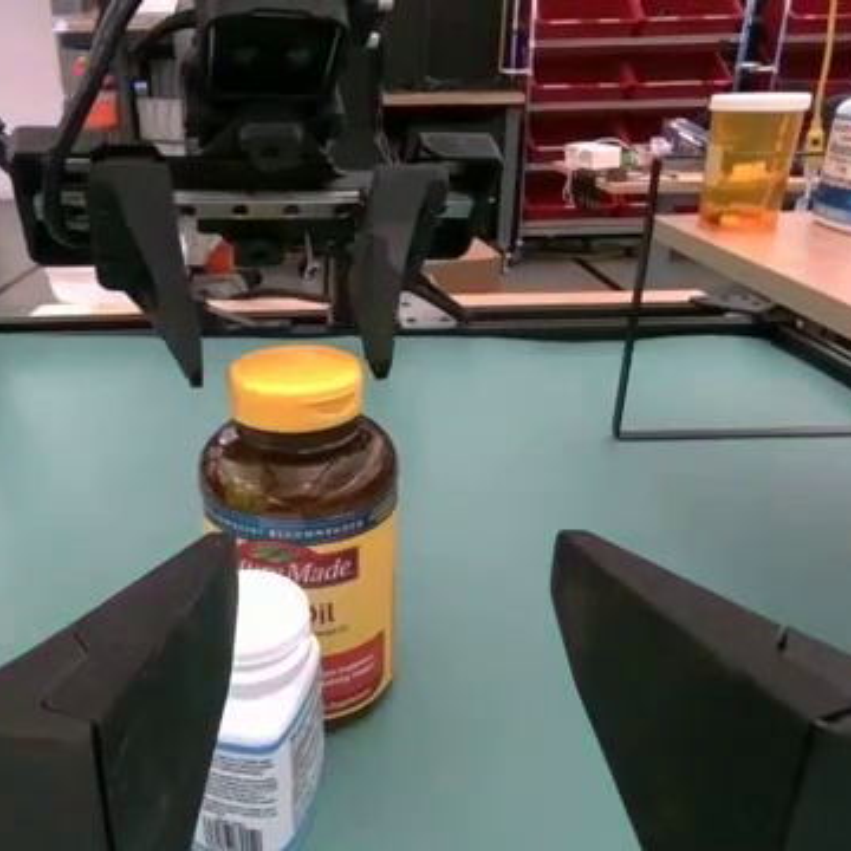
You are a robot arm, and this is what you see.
**If the wrist camera were remounted upside down, on which side of the gripper would the white cap located at column 745, row 102 show up in its photos, right or left?
a. left b. right**
a.

**Does the white cap located at column 745, row 102 come after or before the image centre in a right-to-left scan?
a. before b. after**
a.

